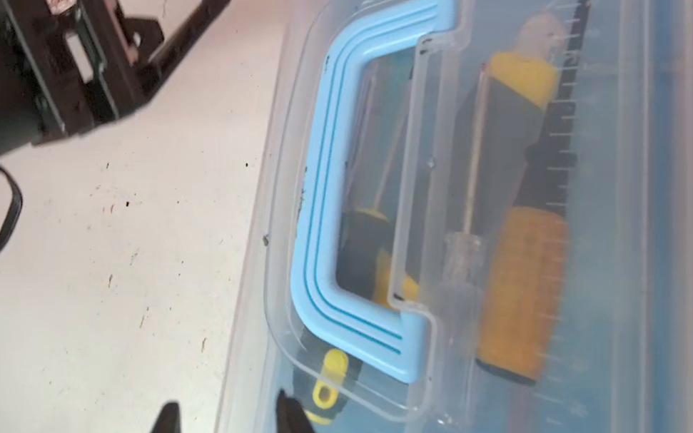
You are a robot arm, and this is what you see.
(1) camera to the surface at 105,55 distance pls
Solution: 16.3 cm
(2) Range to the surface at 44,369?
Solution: 42.1 cm
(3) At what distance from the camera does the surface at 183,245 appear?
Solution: 37.9 cm
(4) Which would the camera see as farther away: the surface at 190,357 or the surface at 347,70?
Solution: the surface at 190,357
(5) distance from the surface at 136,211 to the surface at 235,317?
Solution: 14.5 cm
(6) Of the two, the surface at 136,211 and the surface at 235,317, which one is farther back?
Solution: the surface at 136,211
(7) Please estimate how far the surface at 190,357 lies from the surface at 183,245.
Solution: 8.0 cm
